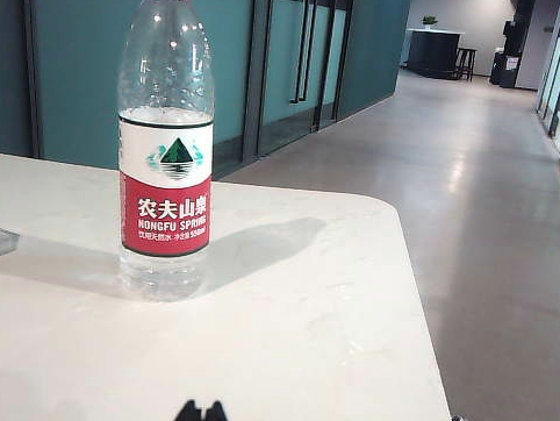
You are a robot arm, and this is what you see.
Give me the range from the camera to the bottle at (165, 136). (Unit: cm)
33.6
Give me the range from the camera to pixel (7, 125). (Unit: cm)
201.7
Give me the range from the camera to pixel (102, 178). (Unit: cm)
64.1
